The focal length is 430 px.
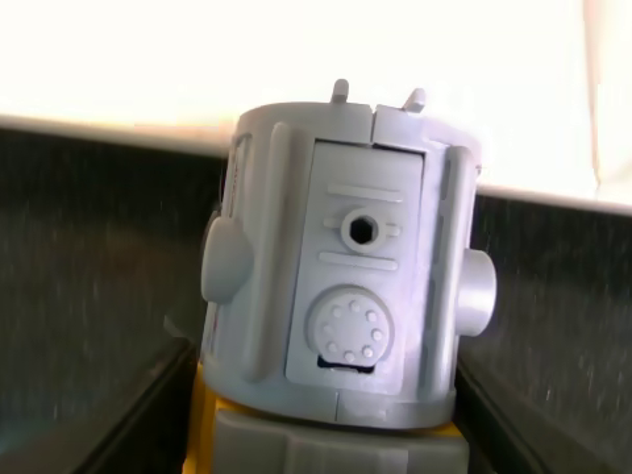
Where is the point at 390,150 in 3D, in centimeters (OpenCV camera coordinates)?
(1.2, -1.5, 7.3)

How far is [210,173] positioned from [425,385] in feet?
0.691

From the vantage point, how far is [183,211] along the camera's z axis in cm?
24.7

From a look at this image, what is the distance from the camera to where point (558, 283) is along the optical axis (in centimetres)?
26.0

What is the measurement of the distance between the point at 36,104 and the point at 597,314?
30.5 cm

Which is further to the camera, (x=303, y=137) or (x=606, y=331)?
(x=606, y=331)

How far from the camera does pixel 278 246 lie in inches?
2.81

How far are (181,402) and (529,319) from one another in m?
0.228

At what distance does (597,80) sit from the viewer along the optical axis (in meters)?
0.183

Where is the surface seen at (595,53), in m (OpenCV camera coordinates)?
(0.118, -0.078, 0.186)

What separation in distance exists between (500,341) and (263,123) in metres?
0.219

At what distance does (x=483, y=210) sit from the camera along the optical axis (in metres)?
0.268

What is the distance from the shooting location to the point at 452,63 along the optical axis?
0.593ft

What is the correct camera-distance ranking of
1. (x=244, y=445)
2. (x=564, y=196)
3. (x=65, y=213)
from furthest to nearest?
(x=65, y=213) → (x=564, y=196) → (x=244, y=445)

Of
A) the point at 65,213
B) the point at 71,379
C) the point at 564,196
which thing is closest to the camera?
the point at 564,196

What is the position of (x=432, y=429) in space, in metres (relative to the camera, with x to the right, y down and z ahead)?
(0.019, 0.032, 0.072)

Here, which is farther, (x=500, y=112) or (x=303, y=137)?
(x=500, y=112)

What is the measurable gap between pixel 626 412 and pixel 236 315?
0.862ft

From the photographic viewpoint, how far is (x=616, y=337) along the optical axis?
0.833 feet

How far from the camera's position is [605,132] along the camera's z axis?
175 mm

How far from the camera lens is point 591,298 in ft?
0.852

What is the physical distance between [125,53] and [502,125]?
154mm

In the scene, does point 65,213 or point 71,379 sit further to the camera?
point 65,213
